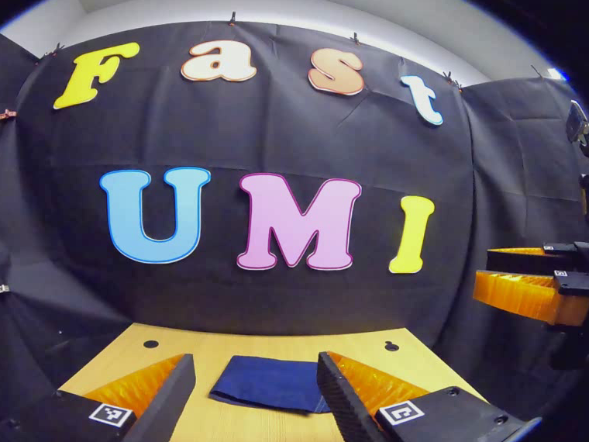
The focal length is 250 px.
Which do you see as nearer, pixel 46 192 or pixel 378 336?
pixel 46 192

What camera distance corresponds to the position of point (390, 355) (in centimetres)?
77.8

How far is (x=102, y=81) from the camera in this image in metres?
0.568

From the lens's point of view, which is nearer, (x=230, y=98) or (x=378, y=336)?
(x=230, y=98)

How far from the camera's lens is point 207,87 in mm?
650

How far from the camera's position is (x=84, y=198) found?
59.8 centimetres

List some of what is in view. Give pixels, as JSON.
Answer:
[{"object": "folded jeans", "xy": [267, 383]}]

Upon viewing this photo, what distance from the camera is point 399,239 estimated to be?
0.837 metres

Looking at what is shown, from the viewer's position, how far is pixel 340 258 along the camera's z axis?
31.14 inches

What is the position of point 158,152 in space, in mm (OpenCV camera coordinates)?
(-399, -248, 645)

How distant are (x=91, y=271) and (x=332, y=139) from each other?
0.965 meters

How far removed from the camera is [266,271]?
768 millimetres

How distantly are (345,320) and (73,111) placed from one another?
4.527 feet

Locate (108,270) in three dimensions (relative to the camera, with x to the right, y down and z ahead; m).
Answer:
(-0.629, 0.178, 0.654)

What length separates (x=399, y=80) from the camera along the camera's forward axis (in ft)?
2.607

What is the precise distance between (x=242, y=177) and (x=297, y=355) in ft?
2.332

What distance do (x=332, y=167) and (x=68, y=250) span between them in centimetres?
96.2
